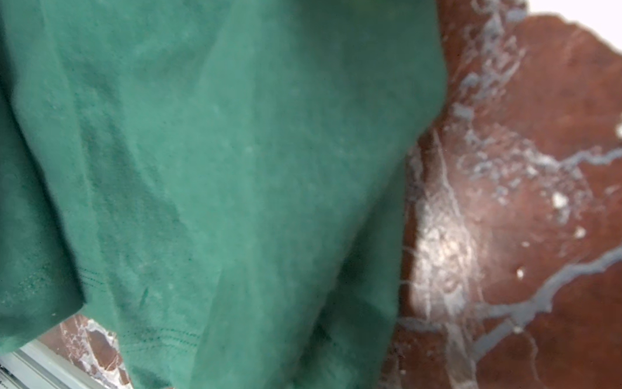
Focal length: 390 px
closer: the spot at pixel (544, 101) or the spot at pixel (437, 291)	The spot at pixel (544, 101)
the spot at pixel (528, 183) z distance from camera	7.1 centimetres
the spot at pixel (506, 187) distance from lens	7.4 centimetres
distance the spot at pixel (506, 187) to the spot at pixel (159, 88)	9.0 centimetres
